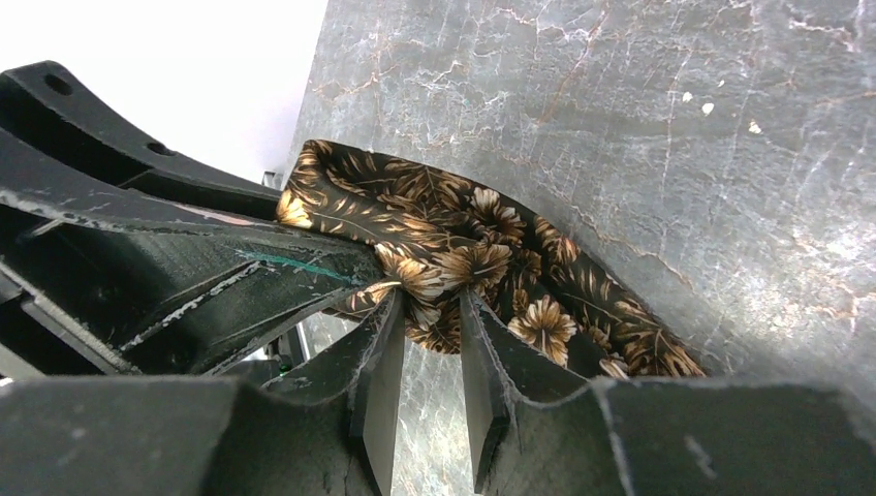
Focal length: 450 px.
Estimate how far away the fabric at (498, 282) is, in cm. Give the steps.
Physical size: about 12.0 cm
Edges: (280, 202), (686, 351)
Size in the image = sqrt((686 - 280)^2 + (351 - 202)^2) = 432 px
Depth = focal length * physical size / size in the image = 450 * 12.0 / 432 = 12.5 cm
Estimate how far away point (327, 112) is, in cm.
38.9
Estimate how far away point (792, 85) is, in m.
0.10
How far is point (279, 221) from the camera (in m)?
0.14
